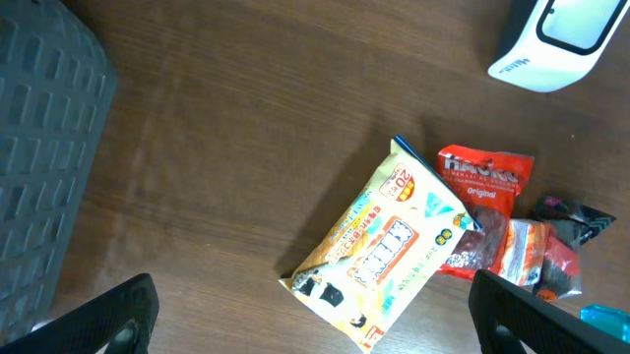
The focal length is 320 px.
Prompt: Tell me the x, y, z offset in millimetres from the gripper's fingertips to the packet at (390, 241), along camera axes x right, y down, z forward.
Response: (81, 35, 250)

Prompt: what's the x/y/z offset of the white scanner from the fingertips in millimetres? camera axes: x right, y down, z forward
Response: (251, -183, 230)

